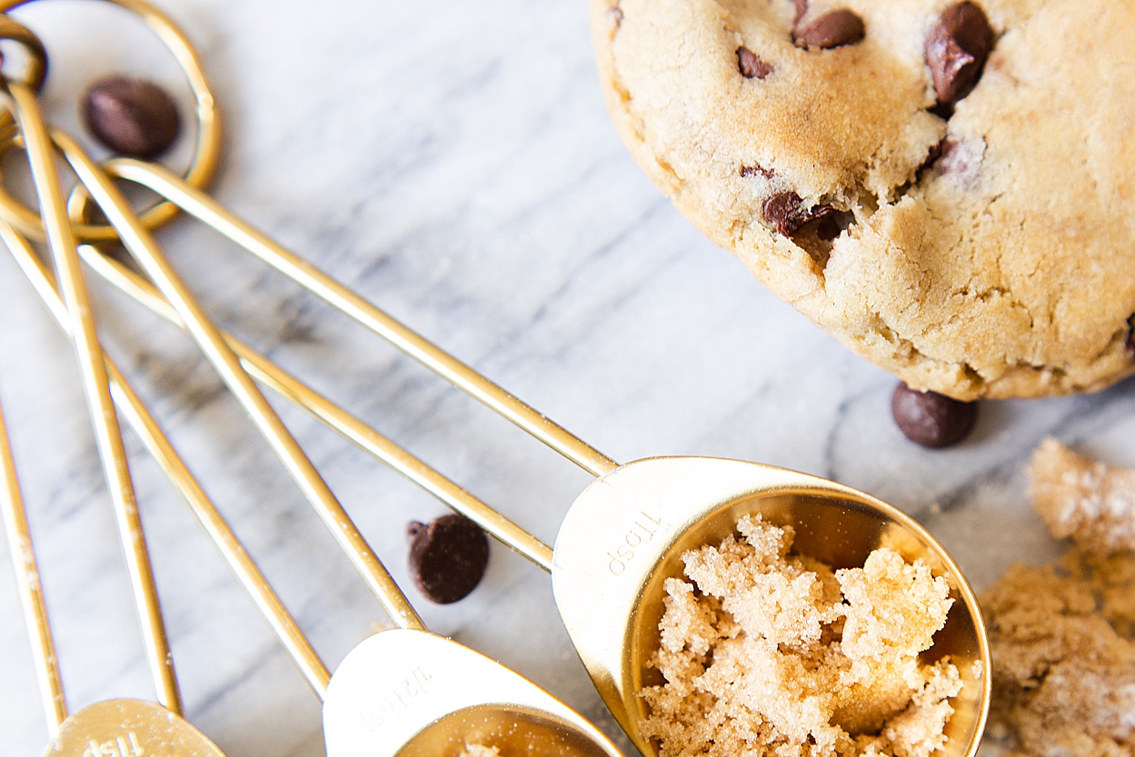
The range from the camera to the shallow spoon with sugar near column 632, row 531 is 12.7 centimeters.
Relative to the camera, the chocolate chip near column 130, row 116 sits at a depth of 14.3 centimeters.
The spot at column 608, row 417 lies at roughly 14.8 centimeters from the camera.
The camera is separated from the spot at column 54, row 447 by 14.9 centimeters.
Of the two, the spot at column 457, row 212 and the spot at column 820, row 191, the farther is the spot at column 457, row 212.
